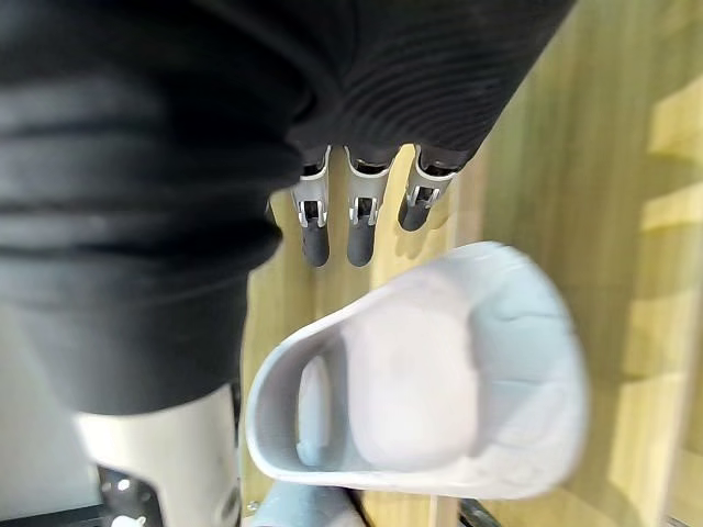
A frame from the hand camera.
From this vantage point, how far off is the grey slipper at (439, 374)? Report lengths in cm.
14.1 centimeters.

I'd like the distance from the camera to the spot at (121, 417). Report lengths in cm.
5.0 centimeters.

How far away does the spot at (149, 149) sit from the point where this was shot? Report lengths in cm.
4.0 centimeters.

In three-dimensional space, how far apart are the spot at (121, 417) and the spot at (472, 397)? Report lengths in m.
0.120 meters.

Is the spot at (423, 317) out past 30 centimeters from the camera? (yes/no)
No.

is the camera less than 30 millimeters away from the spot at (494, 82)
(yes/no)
No.

